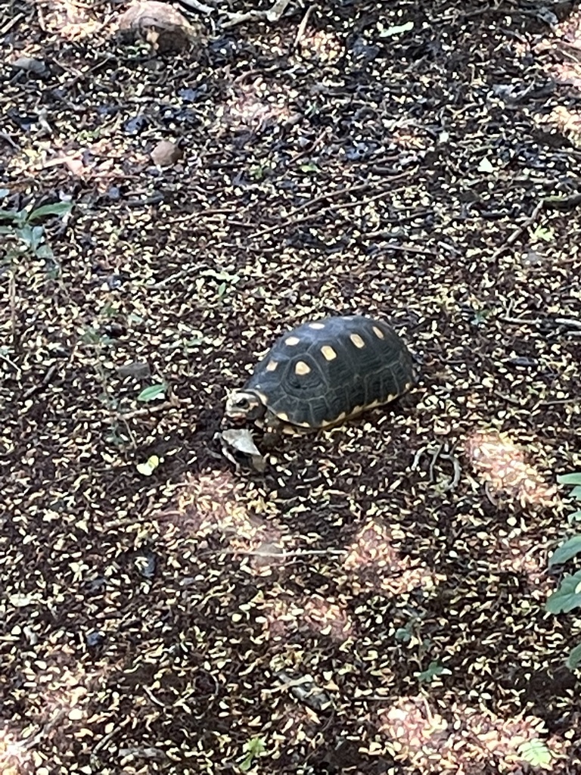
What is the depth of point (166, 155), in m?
4.793
